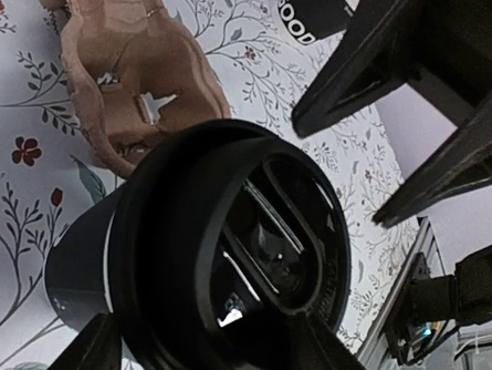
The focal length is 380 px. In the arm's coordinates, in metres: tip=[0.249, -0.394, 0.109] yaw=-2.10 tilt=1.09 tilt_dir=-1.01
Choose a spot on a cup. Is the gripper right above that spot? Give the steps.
Cup: at (230, 246)
Where the gripper would land: (205, 331)
Offset right in the picture ≈ 0.000 m
Offset up in the picture ≈ 0.023 m
Picture right, in the arm's axes = (cos(yaw), sin(yaw)) = (cos(-2.10), sin(-2.10)) = (-0.505, -0.863)
Picture up, in the arm's axes = (-sin(yaw), cos(yaw)) = (0.863, -0.505)
Move = offset right · picture right + offset up · picture up = 0.000 · (-0.505, -0.863) + 0.023 · (0.863, -0.505) = (0.020, -0.012) m
Goal = tip + move = (0.249, -0.394) + (0.020, -0.012) = (0.269, -0.406) m
Length of the move = √(0.020² + (-0.012)²) = 0.023 m
Lined up (within 0.02 m)? 0.023 ≥ 0.02, so no
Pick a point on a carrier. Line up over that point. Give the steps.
Carrier: at (119, 47)
Where the gripper would land: (205, 331)
Offset right in the picture ≈ 0.001 m
Offset up in the picture ≈ 0.149 m
Picture right, in the arm's axes = (cos(yaw), sin(yaw)) = (cos(-2.10), sin(-2.10)) = (-0.505, -0.863)
Picture up, in the arm's axes = (-sin(yaw), cos(yaw)) = (0.863, -0.505)
Move = offset right · picture right + offset up · picture up = 0.001 · (-0.505, -0.863) + 0.149 · (0.863, -0.505) = (0.128, -0.076) m
Goal = tip + move = (0.249, -0.394) + (0.128, -0.076) = (0.377, -0.470) m
Length of the move = √(0.128² + (-0.076)²) = 0.149 m
Lined up before the move (within 0.02 m)? 0.149 ≥ 0.02, so no
